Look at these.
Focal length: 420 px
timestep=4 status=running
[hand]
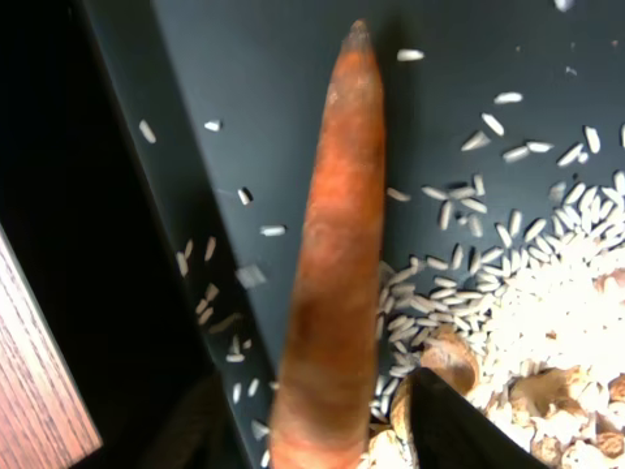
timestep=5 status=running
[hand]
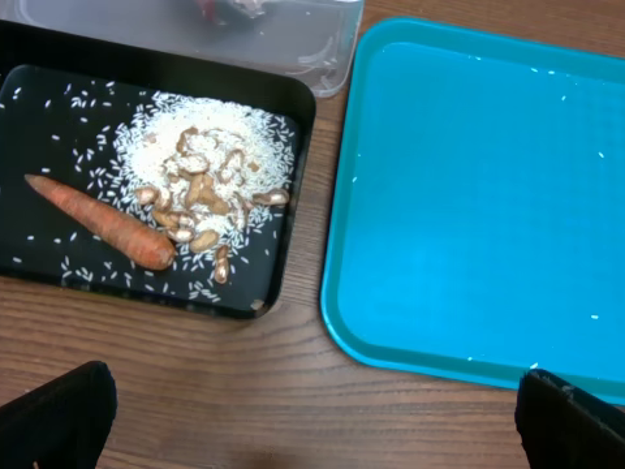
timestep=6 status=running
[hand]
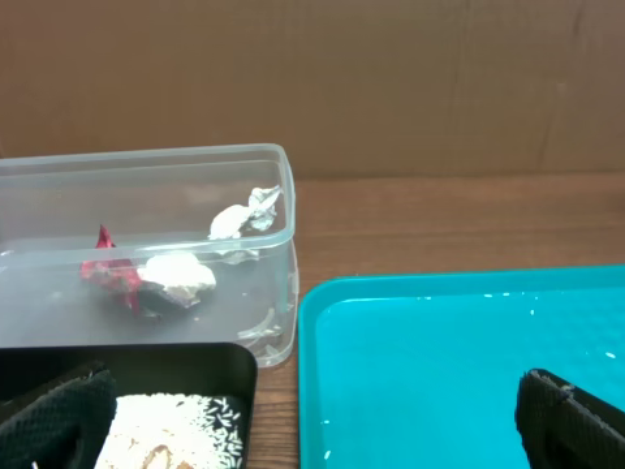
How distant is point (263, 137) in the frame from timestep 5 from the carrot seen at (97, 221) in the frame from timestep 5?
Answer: Measured in 3D, the distance from the carrot seen at (97, 221) in the frame from timestep 5 to point (263, 137) in the frame from timestep 5 is 14.2 centimetres.
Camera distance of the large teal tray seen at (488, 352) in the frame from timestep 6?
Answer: From where the picture was taken, the large teal tray seen at (488, 352) in the frame from timestep 6 is about 31.6 centimetres away.
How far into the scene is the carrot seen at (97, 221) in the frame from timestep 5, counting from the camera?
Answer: The carrot seen at (97, 221) in the frame from timestep 5 is at a depth of 30.3 centimetres.
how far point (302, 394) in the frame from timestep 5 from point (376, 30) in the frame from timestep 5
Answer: Between point (302, 394) in the frame from timestep 5 and point (376, 30) in the frame from timestep 5, the distance is 30.6 centimetres.
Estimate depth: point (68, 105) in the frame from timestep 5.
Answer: The camera is separated from point (68, 105) in the frame from timestep 5 by 34.6 centimetres.
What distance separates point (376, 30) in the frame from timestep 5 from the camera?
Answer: The z-distance from the camera to point (376, 30) in the frame from timestep 5 is 36.7 centimetres.
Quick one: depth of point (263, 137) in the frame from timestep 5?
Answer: The distance from the camera to point (263, 137) in the frame from timestep 5 is 35.1 centimetres.
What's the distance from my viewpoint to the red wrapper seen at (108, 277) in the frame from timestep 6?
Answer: From the lens, the red wrapper seen at (108, 277) in the frame from timestep 6 is about 27.4 centimetres away.
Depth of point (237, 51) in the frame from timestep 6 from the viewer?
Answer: From where the picture was taken, point (237, 51) in the frame from timestep 6 is about 52.5 centimetres away.
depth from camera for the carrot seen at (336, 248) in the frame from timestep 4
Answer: The distance between the lens and the carrot seen at (336, 248) in the frame from timestep 4 is 9.8 centimetres.
